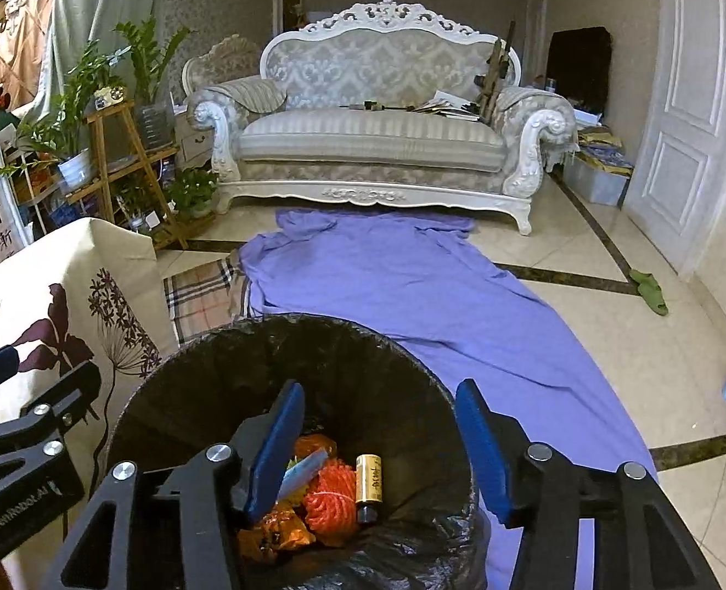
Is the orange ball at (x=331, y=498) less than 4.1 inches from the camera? No.
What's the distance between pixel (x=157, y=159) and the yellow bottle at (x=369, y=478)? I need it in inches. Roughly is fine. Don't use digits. Fifty-nine inches.
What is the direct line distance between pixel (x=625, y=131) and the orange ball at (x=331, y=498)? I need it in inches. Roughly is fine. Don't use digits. One hundred fifteen inches.
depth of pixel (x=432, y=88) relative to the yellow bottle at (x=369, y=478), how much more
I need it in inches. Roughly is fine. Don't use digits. Fifty-six inches.
